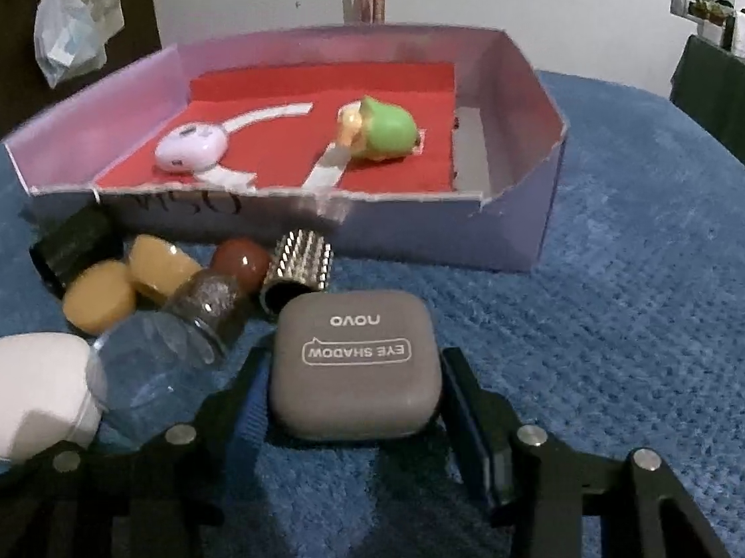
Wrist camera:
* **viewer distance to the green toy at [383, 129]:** 22.3 centimetres
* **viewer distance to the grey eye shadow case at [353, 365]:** 9.2 centimetres
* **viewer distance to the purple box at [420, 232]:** 16.4 centimetres
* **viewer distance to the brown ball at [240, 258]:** 15.7 centimetres
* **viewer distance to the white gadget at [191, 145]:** 24.6 centimetres
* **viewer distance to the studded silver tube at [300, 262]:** 15.2 centimetres
